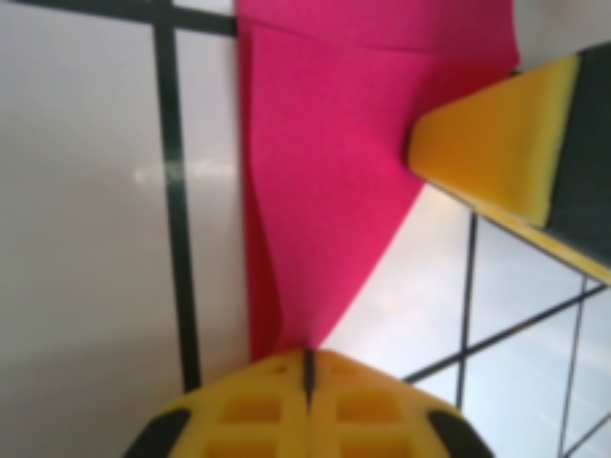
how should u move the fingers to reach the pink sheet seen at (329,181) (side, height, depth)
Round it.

right: 0.00 meters / up: 0.04 meters / forward: 0.02 meters

